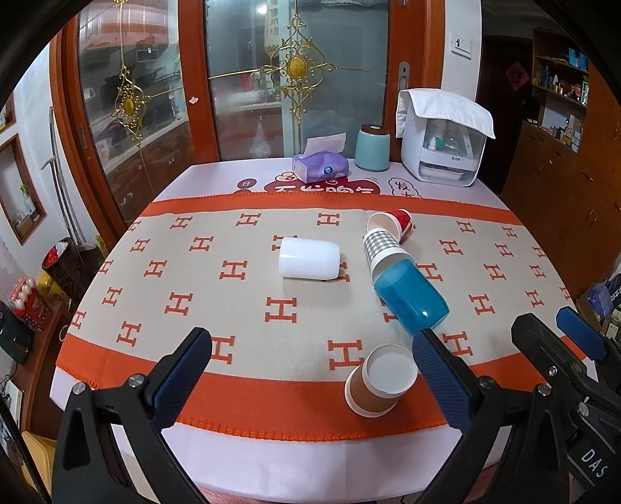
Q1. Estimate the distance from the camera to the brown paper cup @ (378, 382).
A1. 19.3 cm or so.

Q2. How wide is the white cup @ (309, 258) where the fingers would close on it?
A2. My estimate is 6.3 cm.

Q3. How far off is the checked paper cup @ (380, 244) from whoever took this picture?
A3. Around 35.8 cm.

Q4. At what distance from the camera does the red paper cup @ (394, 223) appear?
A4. I'd say 39.3 cm.

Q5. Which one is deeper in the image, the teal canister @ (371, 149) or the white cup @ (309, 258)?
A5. I'd go with the teal canister.

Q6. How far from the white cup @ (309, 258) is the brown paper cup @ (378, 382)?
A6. They're about 20.9 cm apart.

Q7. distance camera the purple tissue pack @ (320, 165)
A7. Around 60.8 cm.

